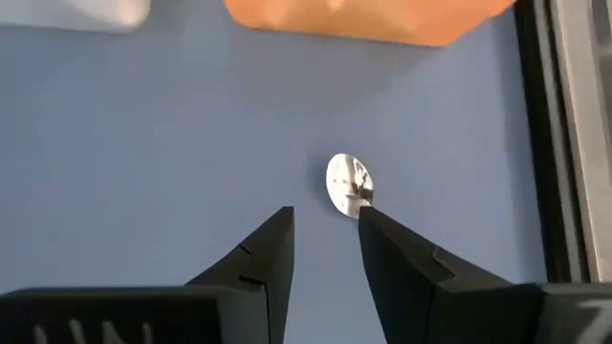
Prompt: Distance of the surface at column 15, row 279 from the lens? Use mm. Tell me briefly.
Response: Looks like 189 mm.

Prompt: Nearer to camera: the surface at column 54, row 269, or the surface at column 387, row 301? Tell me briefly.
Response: The surface at column 387, row 301 is closest.

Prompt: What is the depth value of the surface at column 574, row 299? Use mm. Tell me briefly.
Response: Roughly 35 mm from the viewpoint.

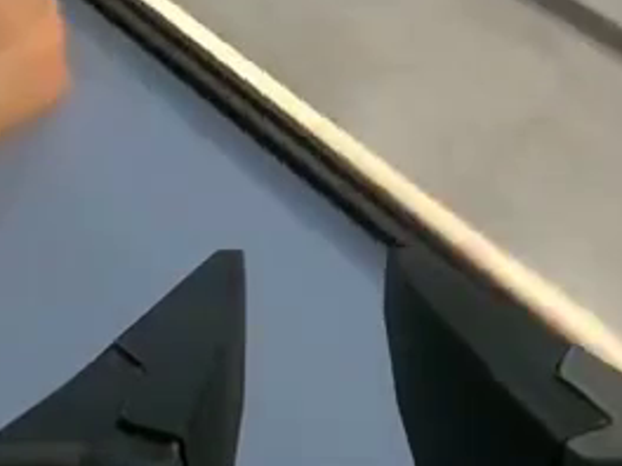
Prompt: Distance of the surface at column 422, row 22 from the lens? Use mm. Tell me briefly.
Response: Looks like 1699 mm.

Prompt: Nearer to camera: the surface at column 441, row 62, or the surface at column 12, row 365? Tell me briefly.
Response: The surface at column 12, row 365 is closest.

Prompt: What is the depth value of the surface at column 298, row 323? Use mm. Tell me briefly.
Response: Roughly 410 mm from the viewpoint.

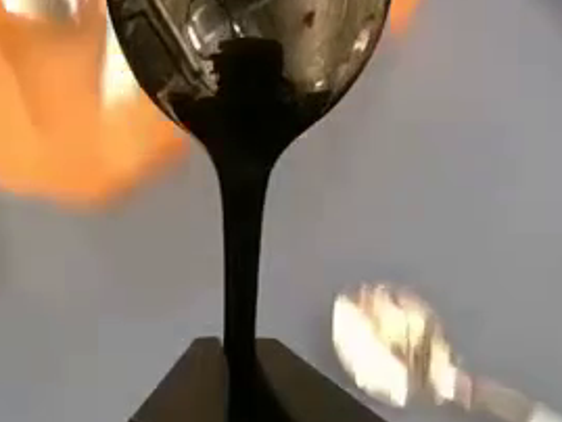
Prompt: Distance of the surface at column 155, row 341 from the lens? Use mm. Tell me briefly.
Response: Looks like 260 mm.

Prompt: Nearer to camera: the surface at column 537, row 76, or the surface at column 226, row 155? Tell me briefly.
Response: The surface at column 226, row 155 is closest.

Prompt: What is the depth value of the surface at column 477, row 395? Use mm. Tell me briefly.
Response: Roughly 237 mm from the viewpoint.

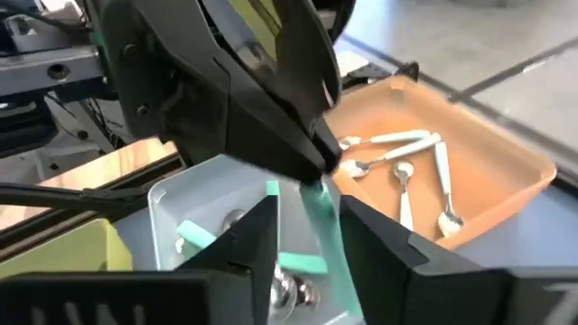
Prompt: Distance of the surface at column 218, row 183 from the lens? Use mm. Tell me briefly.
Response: Looks like 429 mm.

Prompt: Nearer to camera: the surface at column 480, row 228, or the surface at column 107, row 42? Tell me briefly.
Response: The surface at column 107, row 42 is closest.

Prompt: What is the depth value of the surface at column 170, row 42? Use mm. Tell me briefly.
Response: Roughly 89 mm from the viewpoint.

